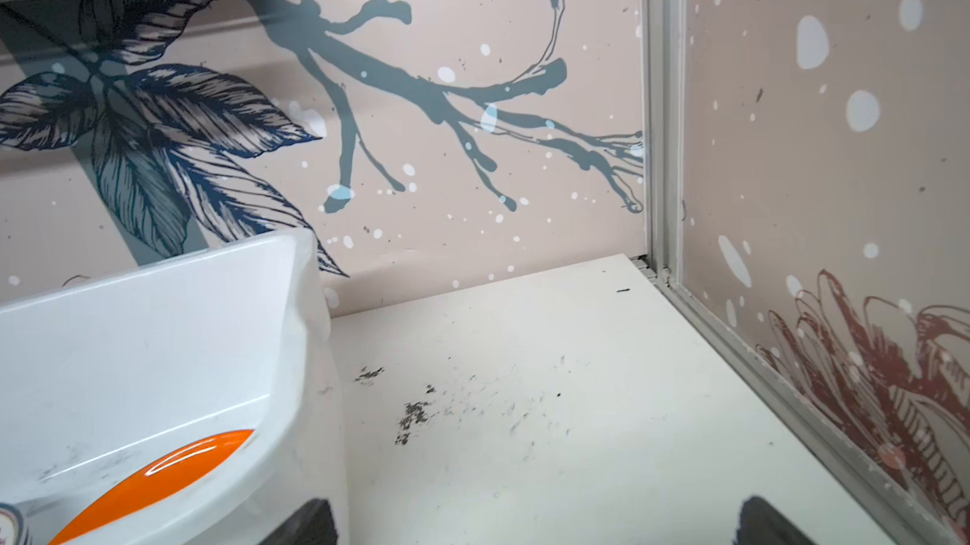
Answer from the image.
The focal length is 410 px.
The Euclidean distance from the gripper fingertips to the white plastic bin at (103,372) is 44.4 cm.
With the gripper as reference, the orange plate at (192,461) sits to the left.
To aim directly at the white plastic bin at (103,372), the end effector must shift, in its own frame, down.
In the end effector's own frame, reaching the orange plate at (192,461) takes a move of 24.7 cm to the left, 15.4 cm down and 15.2 cm forward.
